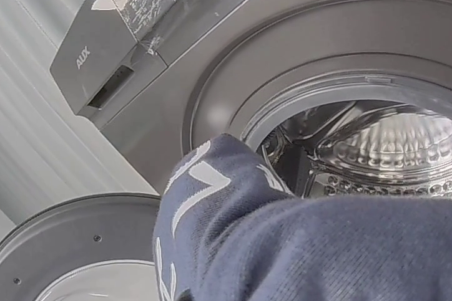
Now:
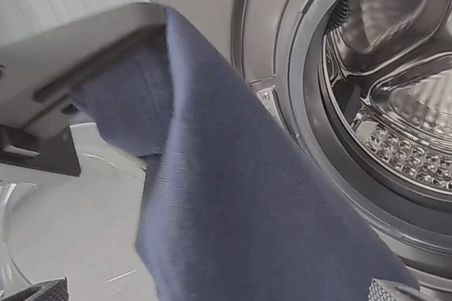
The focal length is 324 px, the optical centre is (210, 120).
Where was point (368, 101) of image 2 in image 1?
[315, 158]
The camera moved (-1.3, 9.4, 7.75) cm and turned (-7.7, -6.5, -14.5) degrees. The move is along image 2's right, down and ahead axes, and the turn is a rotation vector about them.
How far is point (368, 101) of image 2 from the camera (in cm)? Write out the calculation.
Match in image 1: (315, 158)
Lens distortion: too large to triangulate
Depth ≈ 59.7 cm
